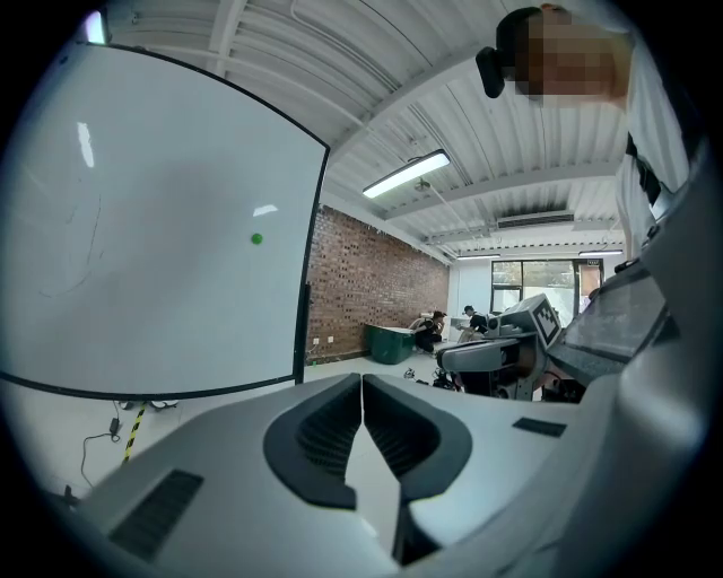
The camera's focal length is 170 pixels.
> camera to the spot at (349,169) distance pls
240cm, roughly.
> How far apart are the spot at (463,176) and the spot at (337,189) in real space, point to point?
They're about 214cm apart.
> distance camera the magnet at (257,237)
It's about 46cm away.
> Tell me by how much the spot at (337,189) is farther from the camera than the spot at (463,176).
That's about 63cm.
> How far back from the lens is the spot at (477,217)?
Approximately 322cm.
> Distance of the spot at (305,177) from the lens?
It's about 56cm away.
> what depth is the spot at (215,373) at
Somewhere near 36cm.
